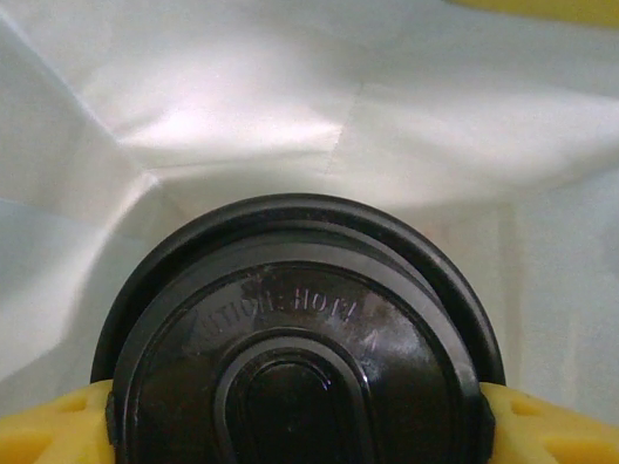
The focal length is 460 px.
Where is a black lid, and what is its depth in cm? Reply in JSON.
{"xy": [298, 352], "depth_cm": 8.1}
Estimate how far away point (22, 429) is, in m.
0.072
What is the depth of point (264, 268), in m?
0.082
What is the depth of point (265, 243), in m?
0.083
